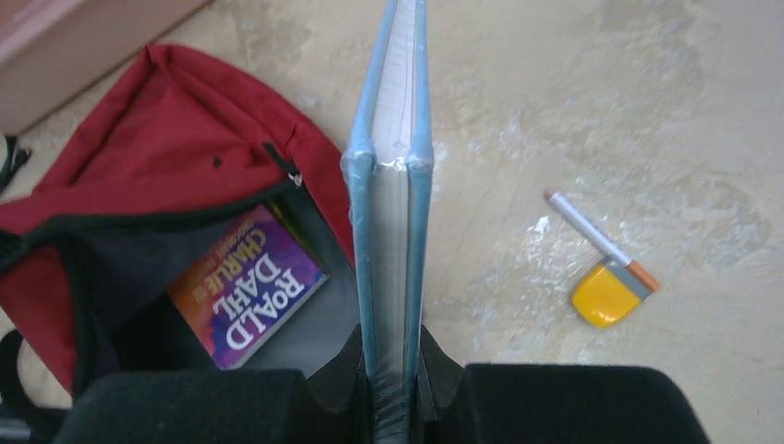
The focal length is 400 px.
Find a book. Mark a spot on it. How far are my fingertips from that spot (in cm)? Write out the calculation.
Where the fingertips would meet: at (392, 326), depth ~ 14.6 cm
Book: at (257, 277), depth ~ 37.7 cm
Ahead = object depth - fingertip depth = 37.7 - 14.6 = 23.1 cm
Right of the fingertips ~ -13.1 cm
Down from the fingertips ~ 1.1 cm
Total distance = sqrt(ahead**2 + right**2 + down**2) = sqrt(23.1**2 + (-13.1)**2 + 1.1**2) = 26.6 cm
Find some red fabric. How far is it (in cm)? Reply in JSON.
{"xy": [186, 113], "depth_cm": 38.1}
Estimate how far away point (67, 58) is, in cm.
46.5
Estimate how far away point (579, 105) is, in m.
0.37
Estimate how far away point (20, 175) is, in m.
0.55
